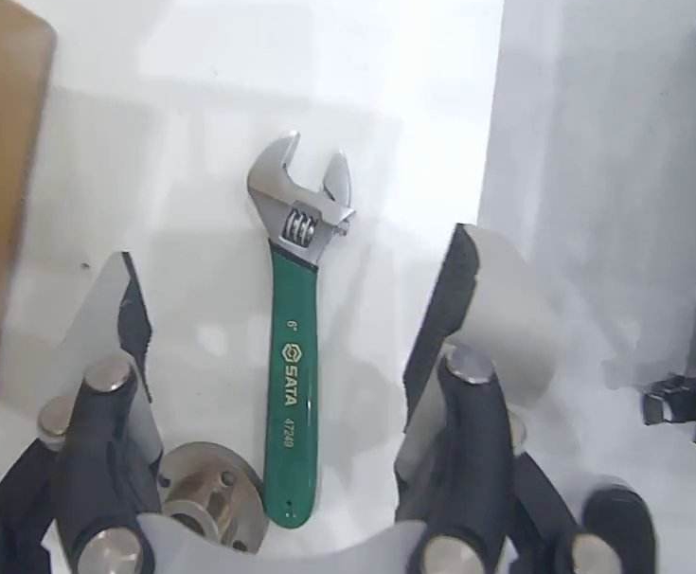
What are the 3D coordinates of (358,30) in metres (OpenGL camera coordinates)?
(0.003, 0.099, -0.172)

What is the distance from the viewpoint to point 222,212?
0.185 meters

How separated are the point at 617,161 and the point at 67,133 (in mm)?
767

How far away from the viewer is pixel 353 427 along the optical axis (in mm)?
187

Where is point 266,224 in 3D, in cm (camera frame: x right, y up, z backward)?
(-3.3, 2.3, -17.5)

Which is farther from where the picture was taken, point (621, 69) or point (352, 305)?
point (621, 69)

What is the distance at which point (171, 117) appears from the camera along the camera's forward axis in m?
0.184

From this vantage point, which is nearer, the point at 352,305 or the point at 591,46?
the point at 352,305

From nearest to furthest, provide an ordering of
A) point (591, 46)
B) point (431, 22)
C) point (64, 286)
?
point (431, 22) < point (64, 286) < point (591, 46)

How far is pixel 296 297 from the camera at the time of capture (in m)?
0.177

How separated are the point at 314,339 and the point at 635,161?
0.735 m

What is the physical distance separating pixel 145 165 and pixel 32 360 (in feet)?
0.359

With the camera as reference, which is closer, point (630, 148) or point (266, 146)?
point (266, 146)

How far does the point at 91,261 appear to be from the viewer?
0.194 metres

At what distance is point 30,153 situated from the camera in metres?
0.191

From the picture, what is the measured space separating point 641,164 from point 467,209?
0.696 metres

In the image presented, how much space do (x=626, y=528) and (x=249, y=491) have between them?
2.539ft

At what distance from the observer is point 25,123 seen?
0.182 meters

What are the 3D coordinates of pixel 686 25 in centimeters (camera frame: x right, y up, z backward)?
(51.8, 39.8, -69.6)

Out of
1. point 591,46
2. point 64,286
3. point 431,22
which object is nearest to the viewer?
point 431,22

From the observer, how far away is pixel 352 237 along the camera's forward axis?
180 mm

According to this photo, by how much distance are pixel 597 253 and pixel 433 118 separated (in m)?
0.663

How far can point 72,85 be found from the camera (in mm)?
188
